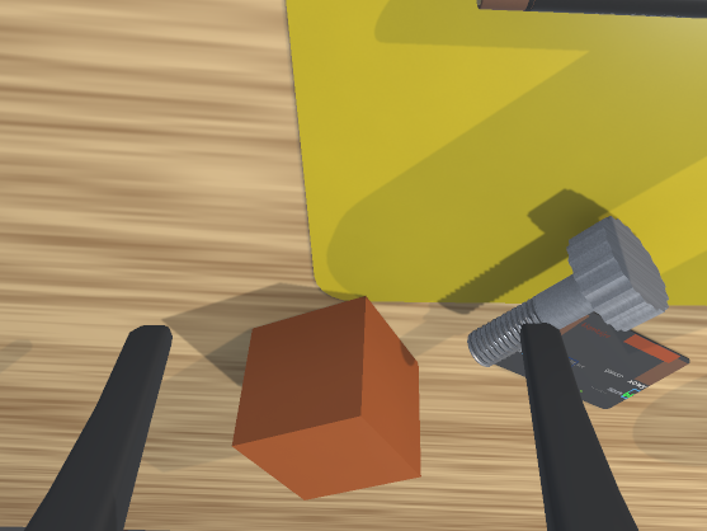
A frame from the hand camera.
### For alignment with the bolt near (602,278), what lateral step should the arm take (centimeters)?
right by 7.7 cm

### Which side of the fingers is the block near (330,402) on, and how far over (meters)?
left by 0.017 m

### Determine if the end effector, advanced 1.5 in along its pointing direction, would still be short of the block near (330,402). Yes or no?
yes

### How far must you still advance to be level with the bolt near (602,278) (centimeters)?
7.8 cm

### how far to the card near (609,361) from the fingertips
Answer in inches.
9.0 in

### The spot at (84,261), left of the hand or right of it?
left

